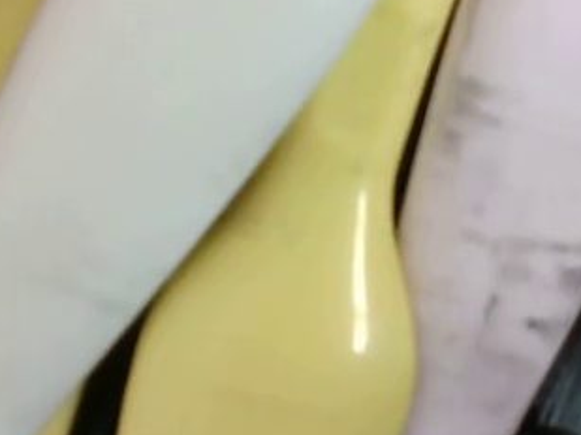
Operator: What's the length of the vector from the pink handle at (544,174) to the yellow fork at (262,400), in millimeters?
Robot: 32
Operator: distance from camera to pixel (471,370), in millimeters?
Robot: 105
Operator: Estimate the real-world distance between pixel (471,370) and the cream handle at (149,136). Measure in millimeters.
Robot: 39
Operator: How far apart, point to point, are pixel (230,46) and pixel (433,417), in millimeters?
Robot: 44
Operator: Is the pink handle at (544,174) at less than 180 mm from the camera?
Robot: Yes.
